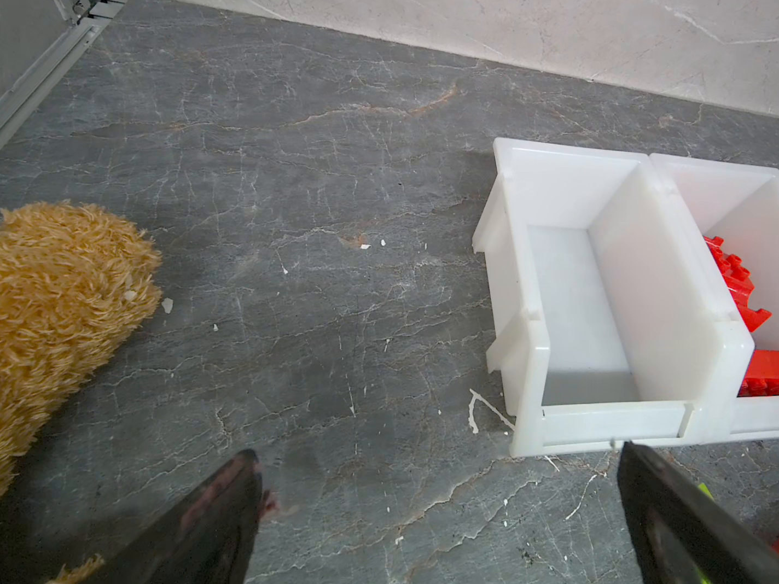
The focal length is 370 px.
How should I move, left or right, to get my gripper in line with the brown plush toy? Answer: left
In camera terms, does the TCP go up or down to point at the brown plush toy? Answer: up
